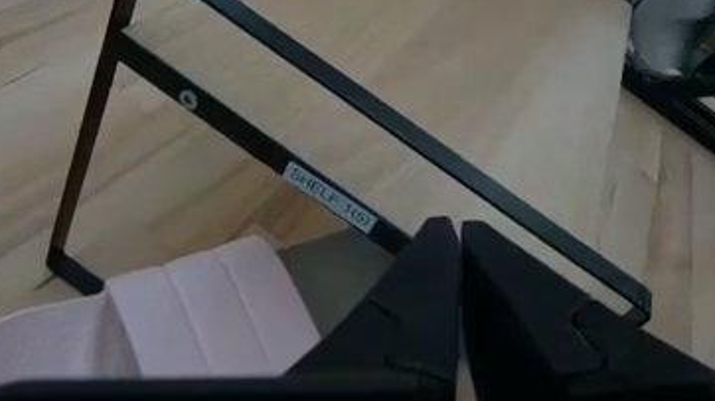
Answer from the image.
Input: how far away is the spot at pixel <640, 354> from the camera in this shot
1. 63 millimeters
2. 92 millimeters
Output: 1. 63 millimeters
Input: Can you tell if the spot at pixel <401, 194> is closer to the camera than the spot at pixel <714, 247>?
1. Yes
2. No
Output: 1. Yes
Input: quick check: the spot at pixel <291, 297> or the spot at pixel <64, 0> closer to cam?
1. the spot at pixel <291, 297>
2. the spot at pixel <64, 0>
Output: 1. the spot at pixel <291, 297>
Input: How far away does the spot at pixel <216, 311> sit from the point where this was shot?
1. 170 millimeters
2. 280 millimeters
Output: 2. 280 millimeters
